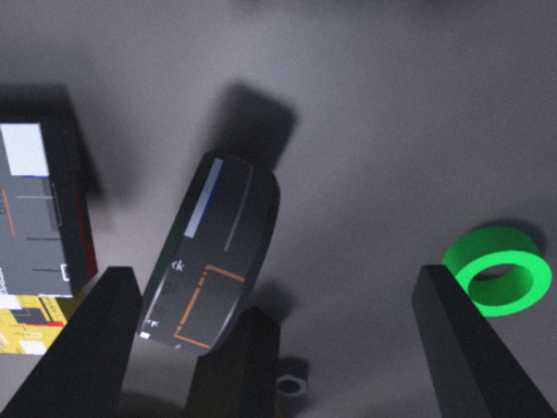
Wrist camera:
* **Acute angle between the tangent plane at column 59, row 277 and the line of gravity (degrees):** 73
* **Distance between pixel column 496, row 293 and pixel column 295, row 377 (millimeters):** 142
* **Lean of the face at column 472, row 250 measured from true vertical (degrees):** 0
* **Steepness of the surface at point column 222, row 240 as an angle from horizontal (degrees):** 52
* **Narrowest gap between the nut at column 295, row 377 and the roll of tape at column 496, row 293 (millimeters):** 121
